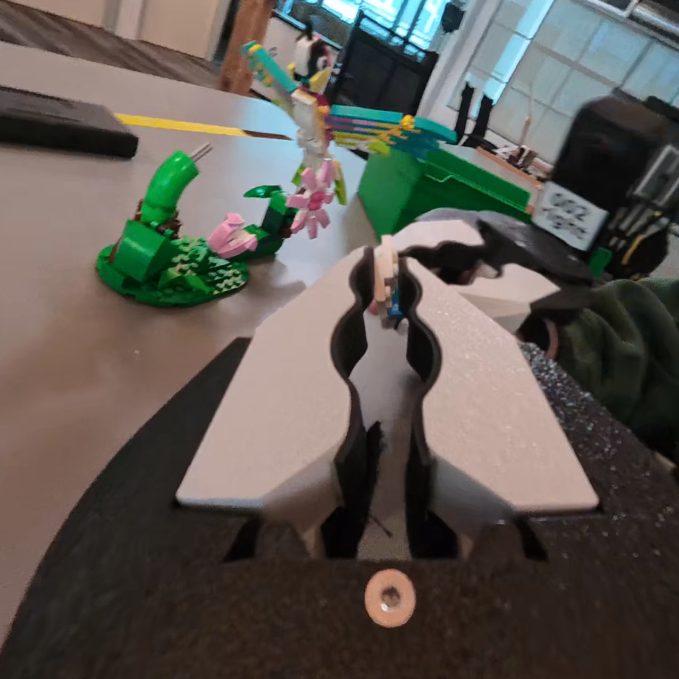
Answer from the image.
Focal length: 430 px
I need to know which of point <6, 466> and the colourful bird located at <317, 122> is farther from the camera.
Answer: colourful bird located at <317, 122>
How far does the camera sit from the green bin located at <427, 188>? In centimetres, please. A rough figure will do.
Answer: 41
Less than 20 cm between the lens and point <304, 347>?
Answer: Yep.
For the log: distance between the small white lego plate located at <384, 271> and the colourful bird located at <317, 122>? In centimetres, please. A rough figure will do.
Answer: 20
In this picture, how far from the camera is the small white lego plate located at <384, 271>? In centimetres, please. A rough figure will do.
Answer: 14
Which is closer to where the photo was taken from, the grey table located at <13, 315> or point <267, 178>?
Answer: grey table located at <13, 315>
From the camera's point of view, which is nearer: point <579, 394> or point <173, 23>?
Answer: point <579, 394>
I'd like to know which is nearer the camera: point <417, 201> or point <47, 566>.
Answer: point <47, 566>
